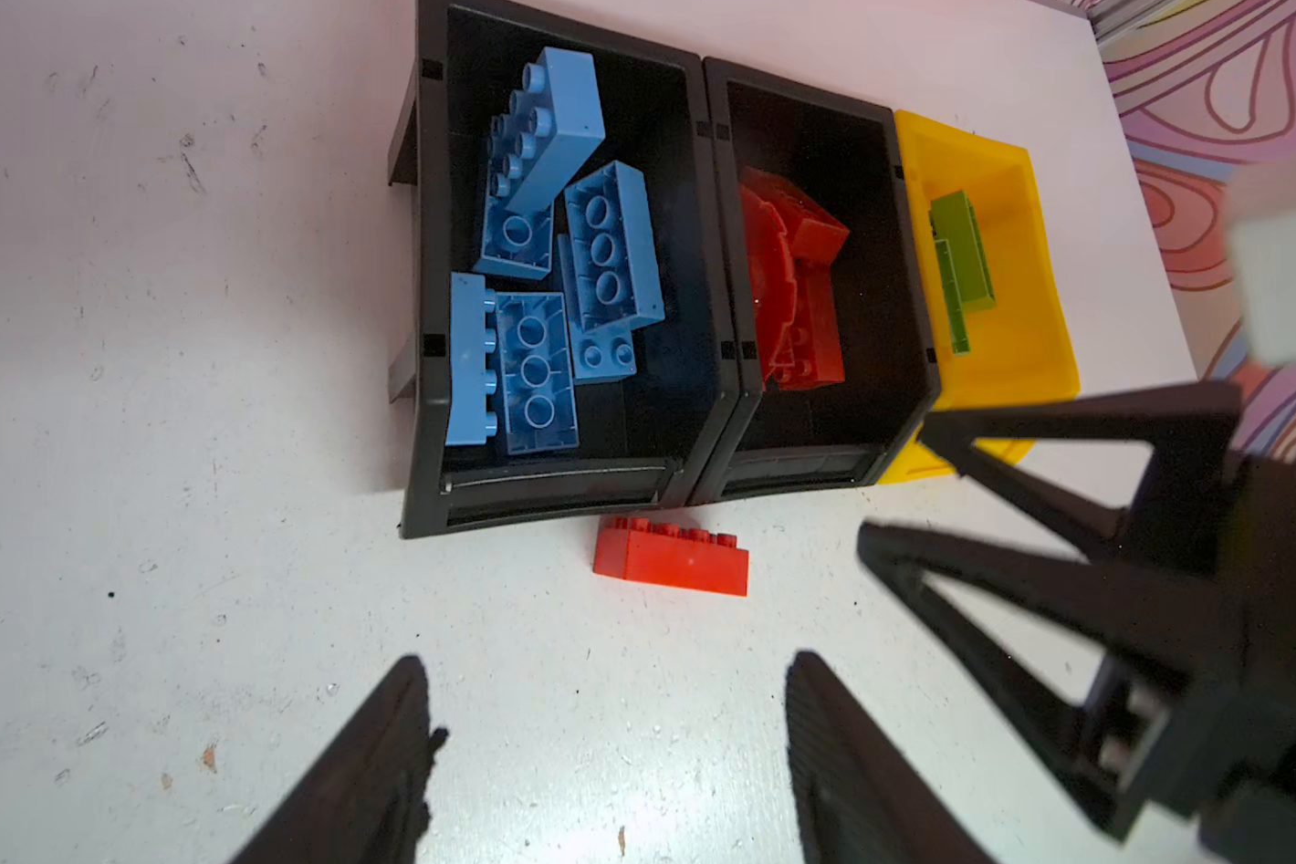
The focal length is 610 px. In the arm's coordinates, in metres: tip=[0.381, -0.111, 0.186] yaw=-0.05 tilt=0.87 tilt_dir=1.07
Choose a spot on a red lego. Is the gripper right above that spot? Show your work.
Red lego: pixel (680, 556)
Going straight down, the gripper lands at: (406, 599)
Error right in the image ~ 0.111 m
Error up in the image ~ 0.014 m
Image right, in the arm's axes = (cos(yaw), sin(yaw)) = (cos(-0.05), sin(-0.05)) = (0.999, -0.050)
Image up, in the arm's axes = (-sin(yaw), cos(yaw)) = (0.050, 0.999)
Move = error right * image right + error up * image up = 0.111 * (0.999, -0.050) + 0.014 * (0.050, 0.999) = (0.112, 0.008) m
Target = tip + move = (0.381, -0.111) + (0.112, 0.008) = (0.493, -0.103) m
Length of the move = sqrt(0.112**2 + 0.008**2) = 0.112 m
Lined up (within 0.02 m)? 0.112 >= 0.02, so no
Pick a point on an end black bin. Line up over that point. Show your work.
End black bin: pixel (655, 416)
Going straight down, the gripper lands at: (406, 599)
Error right in the image ~ 0.094 m
Error up in the image ~ 0.070 m
Image right, in the arm's axes = (cos(yaw), sin(yaw)) = (cos(-0.05), sin(-0.05)) = (0.999, -0.050)
Image up, in the arm's axes = (-sin(yaw), cos(yaw)) = (0.050, 0.999)
Move = error right * image right + error up * image up = 0.094 * (0.999, -0.050) + 0.070 * (0.050, 0.999) = (0.097, 0.065) m
Target = tip + move = (0.381, -0.111) + (0.097, 0.065) = (0.478, -0.046) m
Length of the move = sqrt(0.097**2 + 0.065**2) = 0.117 m
Lined up before moving (within 0.02 m)? 0.117 >= 0.02, so no
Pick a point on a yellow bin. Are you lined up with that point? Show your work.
Yellow bin: pixel (1020, 367)
Going straight down, the gripper lands at: (406, 599)
Error right in the image ~ 0.345 m
Error up in the image ~ 0.114 m
Image right, in the arm's axes = (cos(yaw), sin(yaw)) = (cos(-0.05), sin(-0.05)) = (0.999, -0.050)
Image up, in the arm's axes = (-sin(yaw), cos(yaw)) = (0.050, 0.999)
Move = error right * image right + error up * image up = 0.345 * (0.999, -0.050) + 0.114 * (0.050, 0.999) = (0.350, 0.097) m
Target = tip + move = (0.381, -0.111) + (0.350, 0.097) = (0.731, -0.014) m
Length of the move = sqrt(0.350**2 + 0.097**2) = 0.363 m
Lined up (within 0.02 m)? 0.363 >= 0.02, so no
